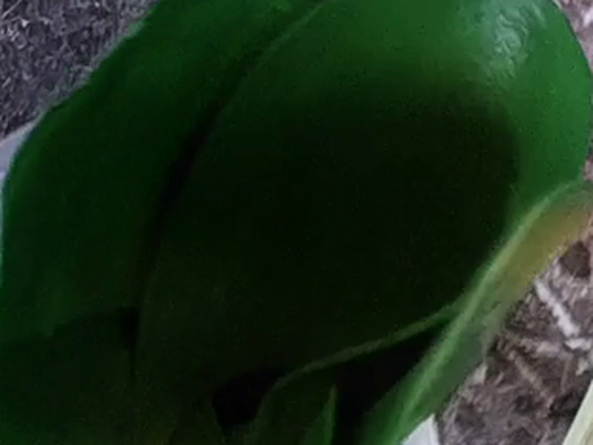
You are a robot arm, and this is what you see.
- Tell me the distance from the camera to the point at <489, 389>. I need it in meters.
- 0.292 meters.
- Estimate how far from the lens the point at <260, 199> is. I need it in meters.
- 0.106 meters.
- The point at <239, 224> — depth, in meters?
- 0.106 meters.
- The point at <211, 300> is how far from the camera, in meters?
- 0.106 meters.
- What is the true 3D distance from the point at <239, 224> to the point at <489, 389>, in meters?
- 0.226 meters.
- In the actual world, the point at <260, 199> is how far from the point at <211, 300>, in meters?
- 0.018 meters.
